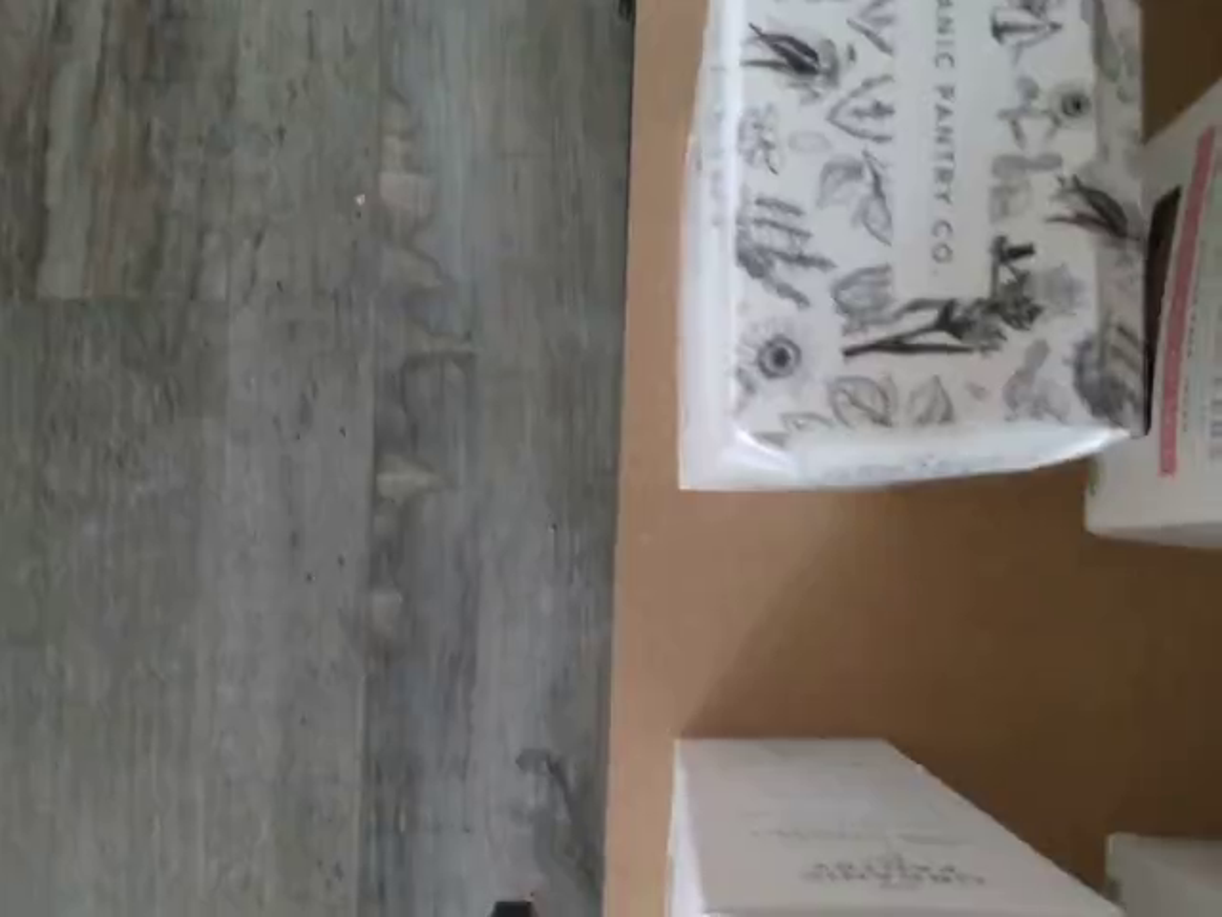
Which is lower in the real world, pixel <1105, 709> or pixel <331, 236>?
Pixel <331, 236>

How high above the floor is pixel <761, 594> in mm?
About 73 mm

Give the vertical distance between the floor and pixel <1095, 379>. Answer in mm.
About 262 mm

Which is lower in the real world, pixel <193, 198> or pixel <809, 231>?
Pixel <193, 198>

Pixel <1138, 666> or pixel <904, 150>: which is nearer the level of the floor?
Pixel <1138, 666>

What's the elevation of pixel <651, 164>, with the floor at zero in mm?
About 69 mm

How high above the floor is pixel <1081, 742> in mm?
About 80 mm

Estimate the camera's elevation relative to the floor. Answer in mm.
About 433 mm

